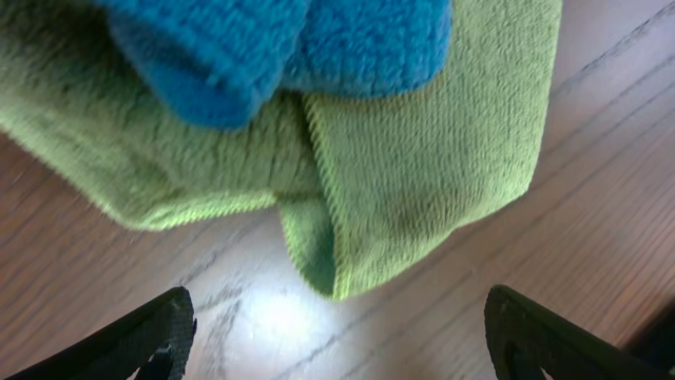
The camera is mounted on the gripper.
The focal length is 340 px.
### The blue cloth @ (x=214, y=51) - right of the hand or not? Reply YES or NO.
NO

